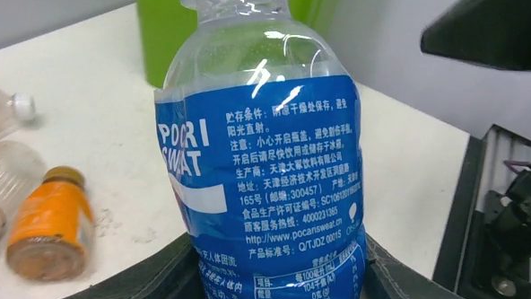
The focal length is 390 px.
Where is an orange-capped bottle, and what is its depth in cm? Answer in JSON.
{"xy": [53, 228], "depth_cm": 33.3}
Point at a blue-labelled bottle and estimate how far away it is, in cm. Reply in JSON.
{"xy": [259, 104], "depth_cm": 8.2}
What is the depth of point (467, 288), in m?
0.460
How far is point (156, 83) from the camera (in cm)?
59.5
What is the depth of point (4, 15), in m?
0.571
